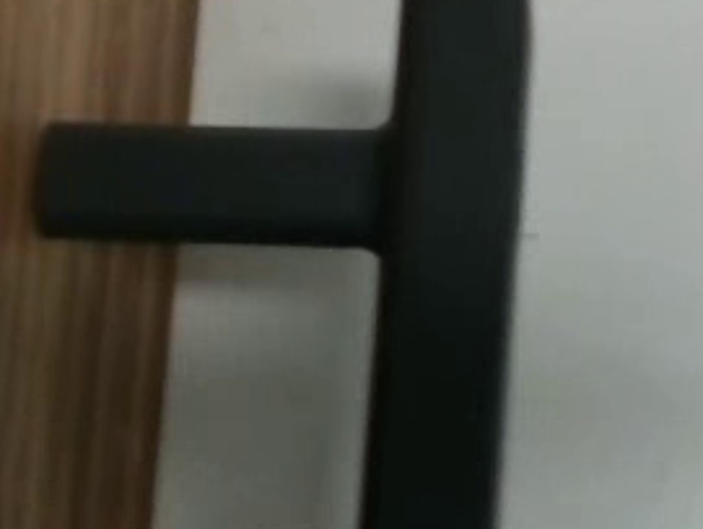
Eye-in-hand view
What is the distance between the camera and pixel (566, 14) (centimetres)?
23.4 cm.
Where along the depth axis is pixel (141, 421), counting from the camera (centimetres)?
21.9 cm.
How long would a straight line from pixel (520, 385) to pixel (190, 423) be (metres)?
0.048 m.
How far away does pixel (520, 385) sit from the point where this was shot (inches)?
8.8 in.
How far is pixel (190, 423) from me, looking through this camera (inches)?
9.0 in.
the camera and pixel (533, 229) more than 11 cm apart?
Yep.
